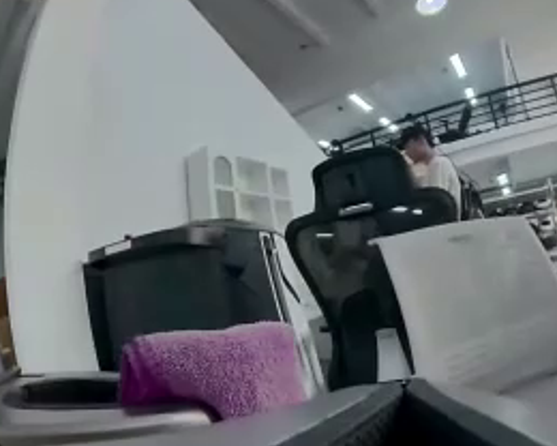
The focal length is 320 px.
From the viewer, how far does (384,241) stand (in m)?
0.715

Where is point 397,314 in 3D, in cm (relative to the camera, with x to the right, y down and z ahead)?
(32.2, 26.2, 85.1)

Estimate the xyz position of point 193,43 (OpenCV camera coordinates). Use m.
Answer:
(-0.852, -1.604, 2.898)

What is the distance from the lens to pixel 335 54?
5.930m

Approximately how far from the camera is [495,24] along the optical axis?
4.347 m

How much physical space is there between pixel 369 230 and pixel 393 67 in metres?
5.800

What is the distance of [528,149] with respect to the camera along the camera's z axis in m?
4.160

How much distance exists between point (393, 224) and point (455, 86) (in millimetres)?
6162

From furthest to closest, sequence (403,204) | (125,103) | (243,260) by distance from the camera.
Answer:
(125,103) > (243,260) > (403,204)

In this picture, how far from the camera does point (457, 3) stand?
4.581 m

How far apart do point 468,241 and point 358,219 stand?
0.972 feet

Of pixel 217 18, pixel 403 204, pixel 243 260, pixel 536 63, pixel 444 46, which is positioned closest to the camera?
pixel 403 204

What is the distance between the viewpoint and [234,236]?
1.073m

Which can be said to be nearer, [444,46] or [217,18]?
[444,46]

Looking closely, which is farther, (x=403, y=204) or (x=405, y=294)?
(x=403, y=204)

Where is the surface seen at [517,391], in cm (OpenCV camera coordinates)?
(53.2, 41.6, 56.9)

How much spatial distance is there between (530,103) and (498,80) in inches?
41.30

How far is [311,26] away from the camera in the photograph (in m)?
5.598

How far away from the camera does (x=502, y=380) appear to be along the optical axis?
58.3 centimetres

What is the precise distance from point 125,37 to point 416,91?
5.315 metres

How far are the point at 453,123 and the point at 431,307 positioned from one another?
5661mm

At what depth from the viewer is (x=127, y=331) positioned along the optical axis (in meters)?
1.058

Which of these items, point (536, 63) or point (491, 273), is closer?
point (491, 273)
